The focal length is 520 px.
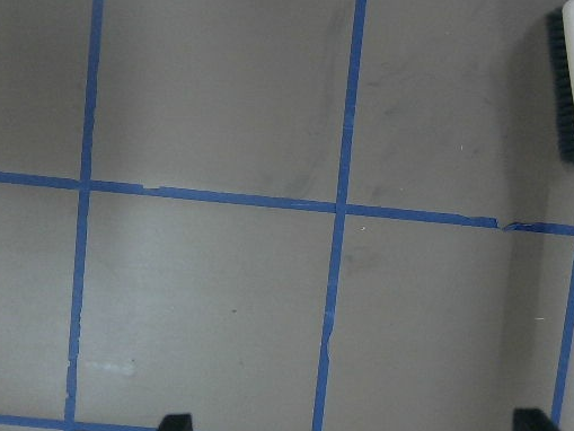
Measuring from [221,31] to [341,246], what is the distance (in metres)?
0.231

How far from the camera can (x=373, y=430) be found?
1.685ft

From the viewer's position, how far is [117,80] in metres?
0.498

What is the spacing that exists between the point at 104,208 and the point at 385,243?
0.271m

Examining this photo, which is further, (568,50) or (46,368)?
(46,368)

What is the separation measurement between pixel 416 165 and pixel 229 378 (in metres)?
0.278

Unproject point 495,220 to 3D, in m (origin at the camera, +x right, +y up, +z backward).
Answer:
(0.202, -0.005, -0.496)

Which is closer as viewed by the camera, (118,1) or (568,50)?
(568,50)

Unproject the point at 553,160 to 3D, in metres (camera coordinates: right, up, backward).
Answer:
(0.256, 0.053, -0.491)

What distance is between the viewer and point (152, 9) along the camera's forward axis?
49.3 centimetres

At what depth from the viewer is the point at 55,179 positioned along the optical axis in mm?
506

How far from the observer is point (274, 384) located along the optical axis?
51.4 centimetres

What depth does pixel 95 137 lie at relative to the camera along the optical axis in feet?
1.649

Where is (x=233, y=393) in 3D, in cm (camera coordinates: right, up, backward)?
(-5.2, -17.6, -51.6)

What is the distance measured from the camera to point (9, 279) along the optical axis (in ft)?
1.688

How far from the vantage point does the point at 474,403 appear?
508mm

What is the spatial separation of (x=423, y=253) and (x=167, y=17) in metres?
0.327

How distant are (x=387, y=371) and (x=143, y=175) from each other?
0.304m

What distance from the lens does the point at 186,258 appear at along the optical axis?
509 millimetres

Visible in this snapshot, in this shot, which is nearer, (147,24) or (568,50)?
(568,50)

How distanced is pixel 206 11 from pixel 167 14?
3.6cm
